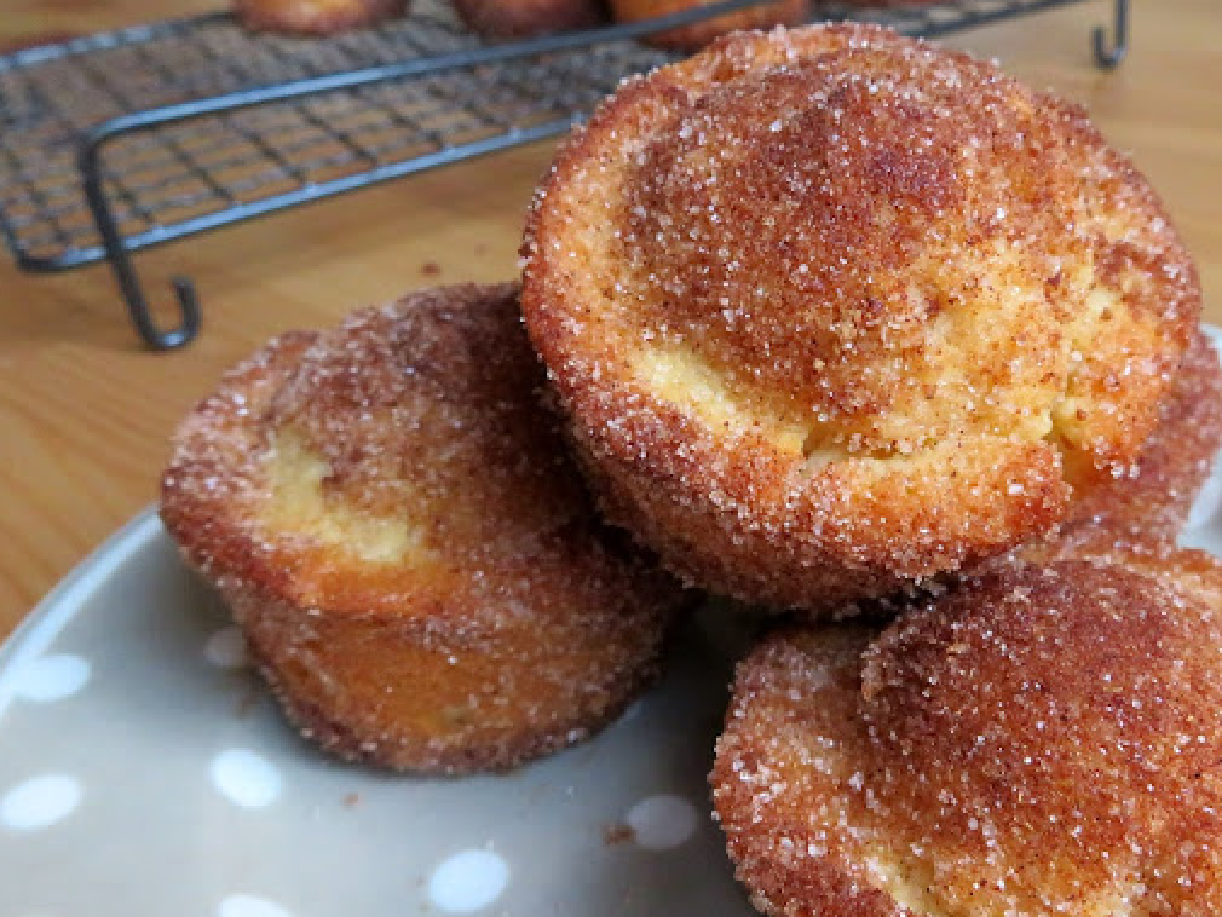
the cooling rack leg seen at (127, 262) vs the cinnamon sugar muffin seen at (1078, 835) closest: The cinnamon sugar muffin.
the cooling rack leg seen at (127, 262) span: 40 millimeters.
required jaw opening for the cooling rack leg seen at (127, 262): 13 millimeters.
